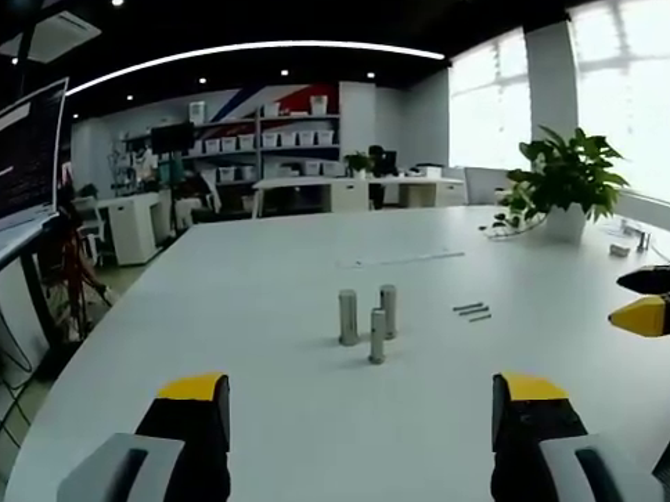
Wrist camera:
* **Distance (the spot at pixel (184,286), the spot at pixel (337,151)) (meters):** 5.401
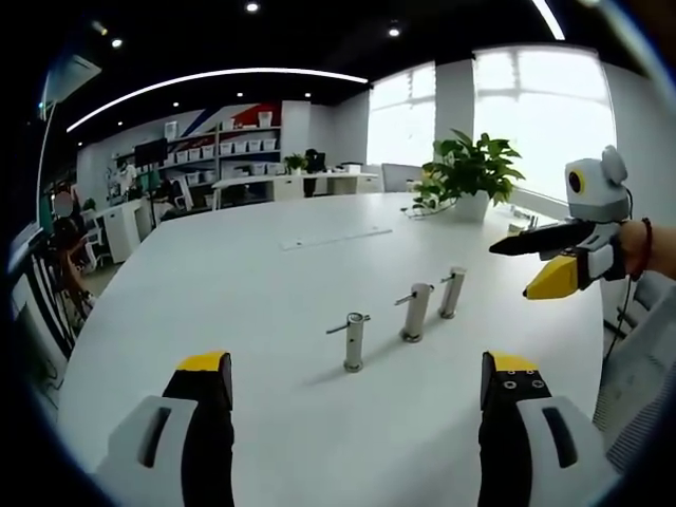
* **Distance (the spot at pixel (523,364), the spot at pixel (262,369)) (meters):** 0.209
